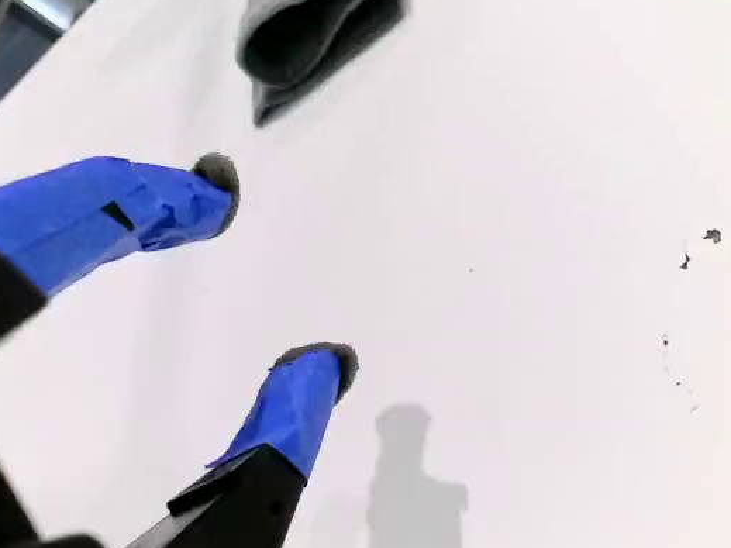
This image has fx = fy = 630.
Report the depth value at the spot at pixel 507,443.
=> around 0.157 m
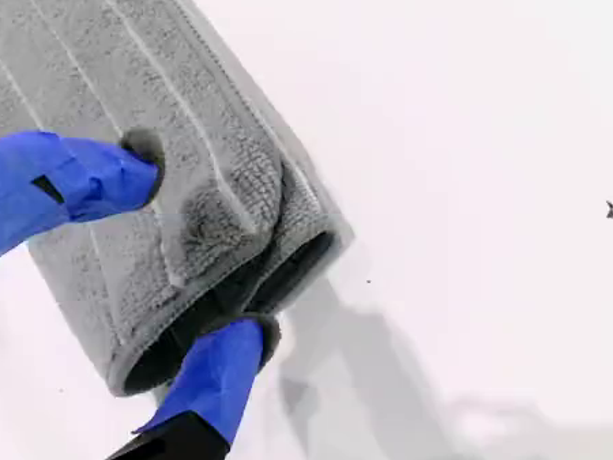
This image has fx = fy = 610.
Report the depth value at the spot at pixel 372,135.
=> around 0.174 m
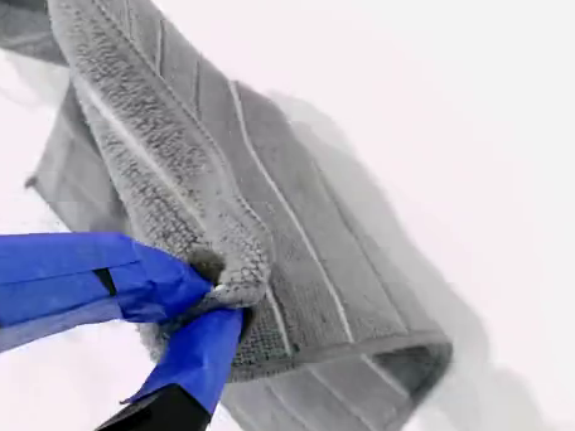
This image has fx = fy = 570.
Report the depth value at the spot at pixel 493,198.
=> around 0.233 m
